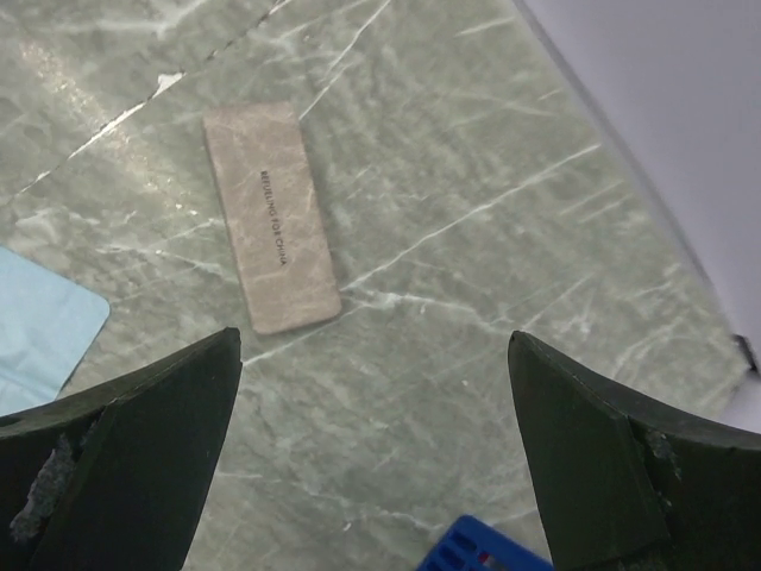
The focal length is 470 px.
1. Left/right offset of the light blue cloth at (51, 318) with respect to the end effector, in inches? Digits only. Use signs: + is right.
-8.7
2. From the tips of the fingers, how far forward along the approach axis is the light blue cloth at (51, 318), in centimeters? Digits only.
9.6
